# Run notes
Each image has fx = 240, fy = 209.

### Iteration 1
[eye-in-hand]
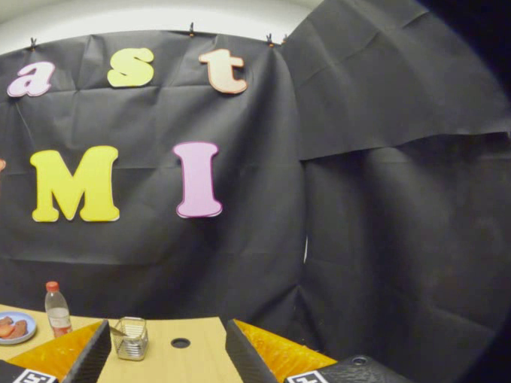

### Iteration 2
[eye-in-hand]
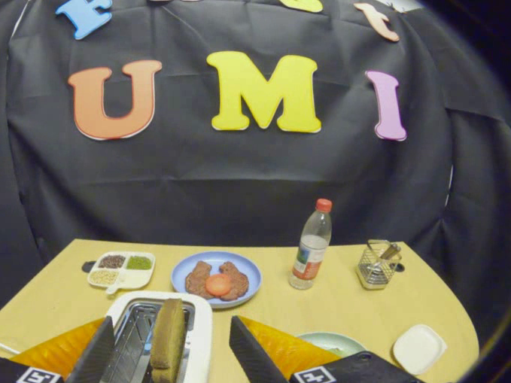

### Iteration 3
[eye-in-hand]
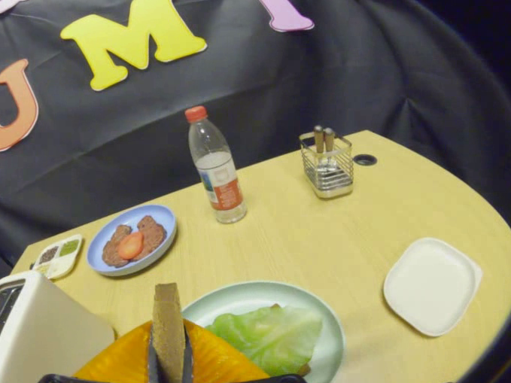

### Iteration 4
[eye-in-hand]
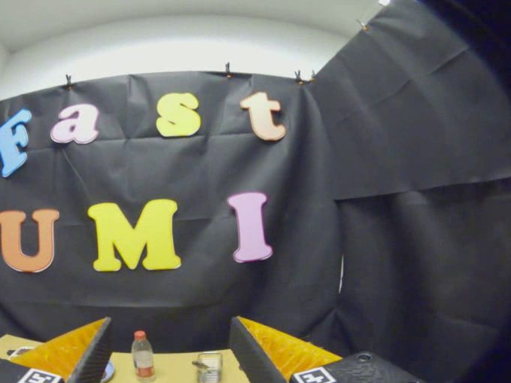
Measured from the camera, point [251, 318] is 92 cm away.
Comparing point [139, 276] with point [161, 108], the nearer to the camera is point [139, 276].
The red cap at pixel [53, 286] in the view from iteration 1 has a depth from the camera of 38 cm.
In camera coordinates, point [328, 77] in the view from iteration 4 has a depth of 104 cm.
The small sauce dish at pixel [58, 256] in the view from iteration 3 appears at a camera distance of 42 cm.
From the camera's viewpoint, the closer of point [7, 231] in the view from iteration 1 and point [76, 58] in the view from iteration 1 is point [7, 231] in the view from iteration 1.
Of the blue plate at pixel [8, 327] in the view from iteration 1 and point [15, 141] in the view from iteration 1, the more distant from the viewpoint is point [15, 141] in the view from iteration 1.
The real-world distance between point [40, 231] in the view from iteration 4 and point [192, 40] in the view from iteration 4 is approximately 139 cm.
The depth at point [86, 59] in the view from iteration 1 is 71 cm.
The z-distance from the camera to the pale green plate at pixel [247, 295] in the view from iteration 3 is 29 cm.
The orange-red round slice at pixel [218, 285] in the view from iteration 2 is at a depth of 48 cm.
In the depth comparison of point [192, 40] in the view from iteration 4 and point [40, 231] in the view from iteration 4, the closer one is point [40, 231] in the view from iteration 4.
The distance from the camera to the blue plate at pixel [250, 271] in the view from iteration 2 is 56 cm.
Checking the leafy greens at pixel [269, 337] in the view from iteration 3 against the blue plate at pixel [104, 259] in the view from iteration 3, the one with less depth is the leafy greens.
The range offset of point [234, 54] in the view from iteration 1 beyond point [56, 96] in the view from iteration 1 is 30 cm.
